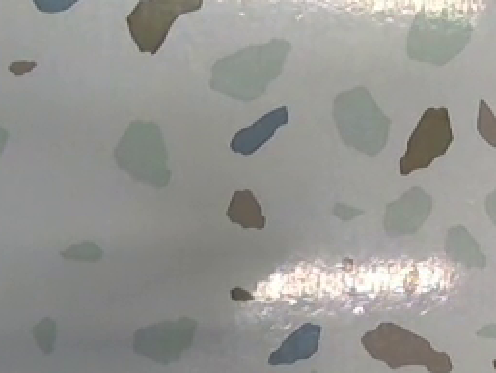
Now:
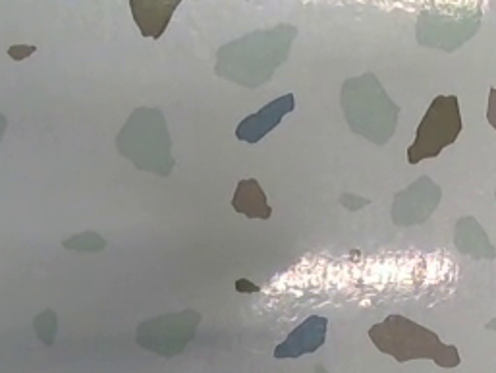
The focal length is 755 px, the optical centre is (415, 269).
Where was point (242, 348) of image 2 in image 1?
[237, 355]
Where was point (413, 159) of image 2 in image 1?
[405, 170]
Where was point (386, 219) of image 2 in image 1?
[379, 229]
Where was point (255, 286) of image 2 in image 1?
[250, 295]
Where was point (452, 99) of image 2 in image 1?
[443, 111]
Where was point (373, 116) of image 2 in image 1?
[365, 129]
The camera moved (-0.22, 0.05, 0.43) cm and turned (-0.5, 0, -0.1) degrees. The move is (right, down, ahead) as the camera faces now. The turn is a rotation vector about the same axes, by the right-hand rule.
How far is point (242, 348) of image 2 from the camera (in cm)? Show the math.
In image 1: (237, 355)
Lens distortion: small
With the camera's turn undone = (237, 355) rotated by (0.5, 0, 0.1) degrees = (237, 348)
Parallax in x = 237 - 242 = -5 px, too small to triangulate
Depth by eye ≈ 19.3 cm
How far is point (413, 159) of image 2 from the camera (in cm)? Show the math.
In image 1: (405, 170)
Lens distortion: small
With the camera's turn undone = (405, 170) rotated by (0.5, 0, 0.1) degrees = (405, 163)
Parallax in x = 405 - 413 = -8 px, too small to triangulate
Depth by eye ≈ 20.0 cm
